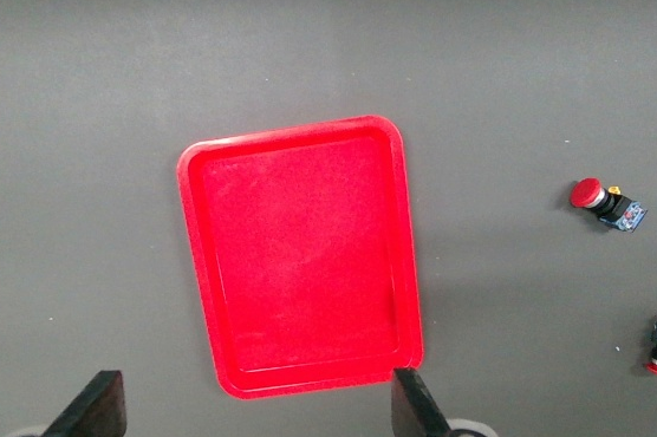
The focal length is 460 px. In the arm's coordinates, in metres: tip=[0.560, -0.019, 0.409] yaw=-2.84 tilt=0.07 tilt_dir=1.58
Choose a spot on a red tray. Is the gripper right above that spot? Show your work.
Red tray: pixel (299, 212)
Spot straight below the gripper: (287, 222)
Error right in the picture ~ 0.015 m
Error up in the picture ~ 0.014 m
Picture right, in the arm's axes = (cos(yaw), sin(yaw)) = (cos(-2.84), sin(-2.84)) = (-0.955, -0.297)
Picture up, in the arm's axes = (-sin(yaw), cos(yaw)) = (0.297, -0.955)
Move = error right * picture right + error up * picture up = 0.015 * (-0.955, -0.297) + 0.014 * (0.297, -0.955) = (-0.010, -0.018) m
Target = tip + move = (0.560, -0.019) + (-0.010, -0.018) = (0.550, -0.037) m
Length of the move = sqrt((-0.010)**2 + (-0.018)**2) = 0.021 m
Lined up (within 0.02 m)? 0.021 >= 0.02, so no
